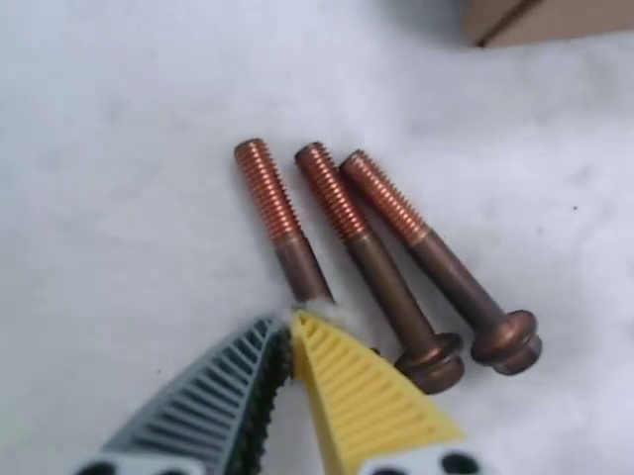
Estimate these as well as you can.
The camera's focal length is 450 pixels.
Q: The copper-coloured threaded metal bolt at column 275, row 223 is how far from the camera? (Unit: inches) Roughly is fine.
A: 5
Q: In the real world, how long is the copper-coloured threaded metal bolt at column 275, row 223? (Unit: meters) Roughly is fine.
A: 0.05
